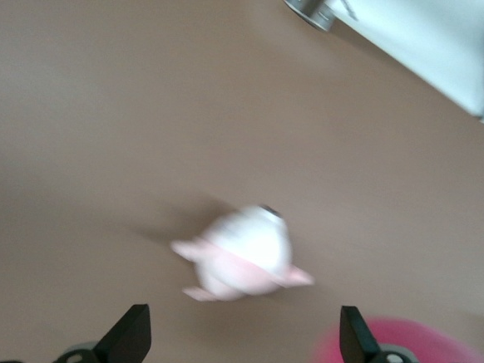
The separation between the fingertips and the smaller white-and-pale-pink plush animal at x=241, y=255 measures 8.5 inches.
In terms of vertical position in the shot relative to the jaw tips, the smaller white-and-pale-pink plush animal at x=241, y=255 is further up.
